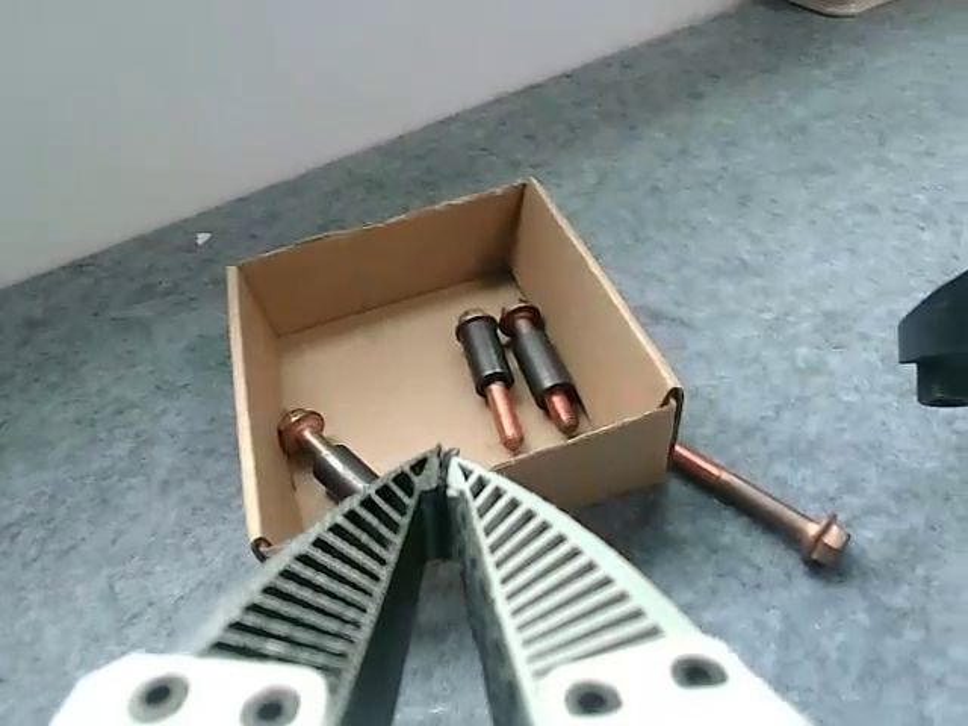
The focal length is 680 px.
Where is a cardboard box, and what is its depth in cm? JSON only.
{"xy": [341, 316], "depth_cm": 35.9}
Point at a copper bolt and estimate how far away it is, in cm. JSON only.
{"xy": [822, 537], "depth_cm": 23.6}
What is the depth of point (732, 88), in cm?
47.5
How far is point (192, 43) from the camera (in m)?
0.391
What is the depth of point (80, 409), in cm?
34.2
